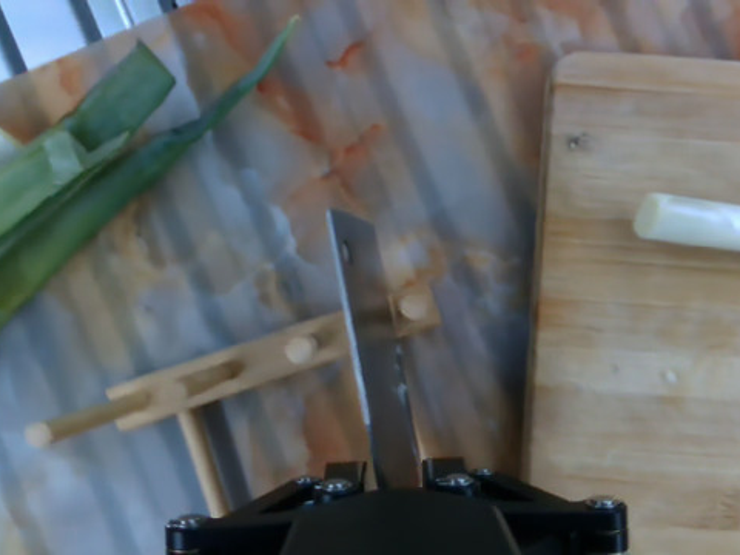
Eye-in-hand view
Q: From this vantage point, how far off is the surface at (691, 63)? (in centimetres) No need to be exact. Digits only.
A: 32
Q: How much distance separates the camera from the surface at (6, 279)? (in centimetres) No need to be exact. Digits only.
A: 33
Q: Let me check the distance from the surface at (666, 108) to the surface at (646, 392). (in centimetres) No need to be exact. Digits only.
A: 13
